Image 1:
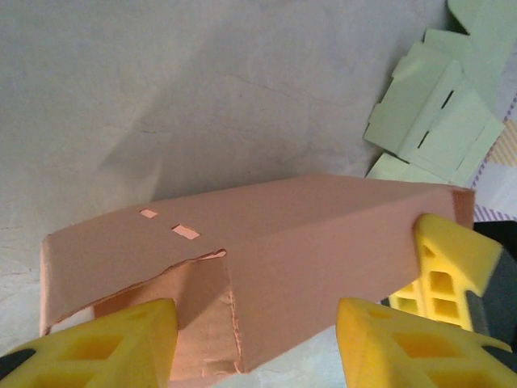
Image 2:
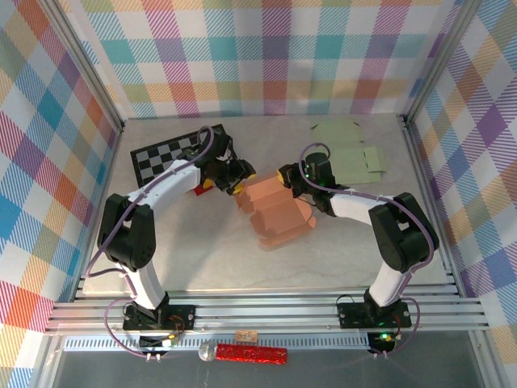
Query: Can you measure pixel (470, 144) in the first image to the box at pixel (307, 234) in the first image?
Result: 41.9 cm
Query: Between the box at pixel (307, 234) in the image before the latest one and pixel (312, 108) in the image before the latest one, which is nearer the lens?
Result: the box at pixel (307, 234) in the image before the latest one
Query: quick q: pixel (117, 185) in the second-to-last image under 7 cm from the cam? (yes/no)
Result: no
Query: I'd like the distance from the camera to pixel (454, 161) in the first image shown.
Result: 41.7 cm
